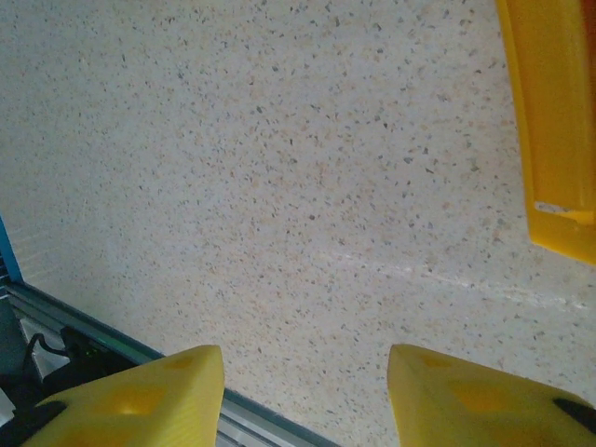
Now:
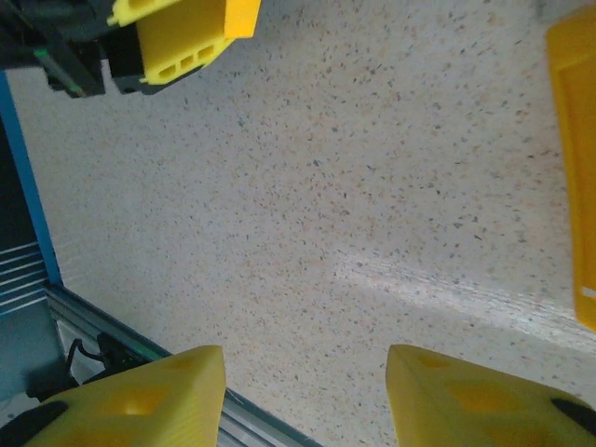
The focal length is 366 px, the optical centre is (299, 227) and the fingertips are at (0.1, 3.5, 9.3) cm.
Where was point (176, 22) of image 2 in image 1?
out of view
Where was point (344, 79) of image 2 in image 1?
[280, 10]
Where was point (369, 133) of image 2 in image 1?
[310, 68]
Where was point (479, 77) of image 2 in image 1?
out of view
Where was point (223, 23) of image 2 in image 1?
out of view
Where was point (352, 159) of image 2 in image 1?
[295, 100]
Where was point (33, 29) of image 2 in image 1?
out of view
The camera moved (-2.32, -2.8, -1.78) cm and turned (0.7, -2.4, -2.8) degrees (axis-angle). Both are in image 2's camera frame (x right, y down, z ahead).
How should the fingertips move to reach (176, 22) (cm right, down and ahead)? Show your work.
In image 1: out of view, so can't triangulate
Depth: about 18.3 cm
Right of the camera: about -6.2 cm
Down from the camera: about -10.4 cm
Offset = (right, down, depth) - fingertips = (-6.2, -10.4, 18.3) - (0.1, 3.5, 9.3) = (-6.3, -13.9, 9.0) cm
Between the fingers? no
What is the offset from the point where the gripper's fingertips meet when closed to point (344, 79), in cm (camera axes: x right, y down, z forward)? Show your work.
In image 1: (280, 10)
Lens distortion: small
Corrected for the turn = (280, 10) rotated by (-0.7, 2.4, 2.8) degrees = (306, 16)
Parallax in y = 16 - 79 = -63 px
Pixels from centre = 16 - 227 = -211 px
Depth = (focal length * move down - pixels from centre * move ahead) / parallax = (366 * (-2.8) - (-211) * (-1.78)) / (-63) = (-1024.8 - 375.58) / (-63) = -1400.38 / (-63) = 22.2 cm
Right of the camera = (x - centre x) * depth / focal length = (344 - 299) * 22.2 / 366 = 2.7 cm
Down from the camera = (y - centre y) * depth / focal length = (79 - 227) * 22.2 / 366 = -9.0 cm
Offset = (right, down, depth) - fingertips = (2.7, -9.0, 22.2) - (0.1, 3.5, 9.3) = (2.6, -12.5, 12.9) cm
Between the fingers? no
